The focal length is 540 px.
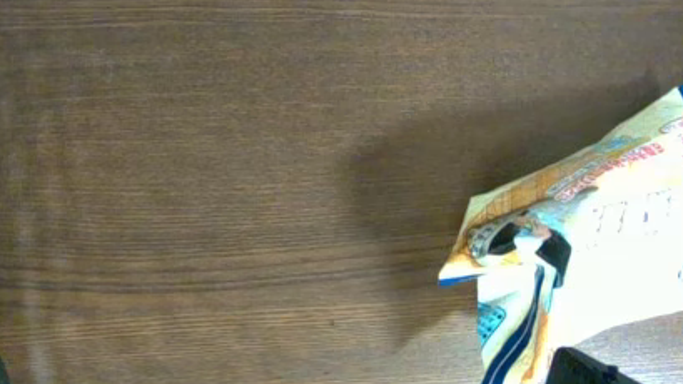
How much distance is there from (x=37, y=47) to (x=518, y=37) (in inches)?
12.02

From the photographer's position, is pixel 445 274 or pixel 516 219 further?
pixel 445 274

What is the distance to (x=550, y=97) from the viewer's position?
369 mm

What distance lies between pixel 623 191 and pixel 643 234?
1.42 inches

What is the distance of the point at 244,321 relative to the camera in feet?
1.034

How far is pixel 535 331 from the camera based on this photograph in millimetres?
291

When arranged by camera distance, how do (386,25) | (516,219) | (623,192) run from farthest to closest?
(386,25)
(623,192)
(516,219)

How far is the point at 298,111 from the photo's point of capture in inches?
13.20

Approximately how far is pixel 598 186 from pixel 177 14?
0.258 meters

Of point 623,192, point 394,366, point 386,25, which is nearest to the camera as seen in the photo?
point 623,192

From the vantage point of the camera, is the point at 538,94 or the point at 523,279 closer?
the point at 523,279

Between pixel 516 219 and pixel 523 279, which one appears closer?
pixel 516 219

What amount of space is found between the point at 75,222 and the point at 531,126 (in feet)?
0.952

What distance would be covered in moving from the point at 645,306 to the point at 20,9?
1.354 feet

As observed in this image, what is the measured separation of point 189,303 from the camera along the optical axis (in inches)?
12.20

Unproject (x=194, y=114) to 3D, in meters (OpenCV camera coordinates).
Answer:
(-0.090, -0.047, 0.322)

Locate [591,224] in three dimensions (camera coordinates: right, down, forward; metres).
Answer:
(0.130, 0.017, 0.298)

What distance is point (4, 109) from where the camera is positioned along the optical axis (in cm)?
30.0

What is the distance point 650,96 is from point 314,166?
0.763 ft

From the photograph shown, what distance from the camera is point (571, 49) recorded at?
0.376 meters

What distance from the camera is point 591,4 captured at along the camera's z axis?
0.383 metres

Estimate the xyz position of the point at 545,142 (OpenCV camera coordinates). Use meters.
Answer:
(0.130, -0.032, 0.365)

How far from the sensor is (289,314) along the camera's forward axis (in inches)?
12.62
